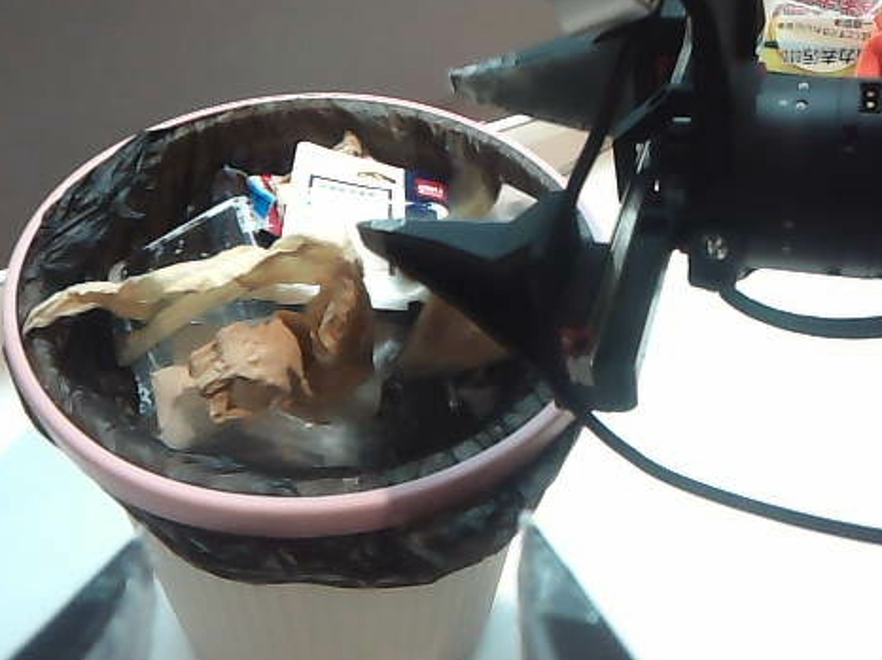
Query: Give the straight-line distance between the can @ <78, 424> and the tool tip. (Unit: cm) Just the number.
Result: 22.8
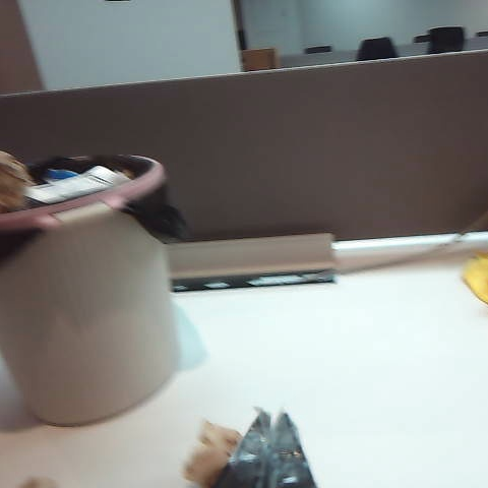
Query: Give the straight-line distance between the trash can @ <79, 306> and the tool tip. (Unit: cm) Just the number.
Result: 43.7
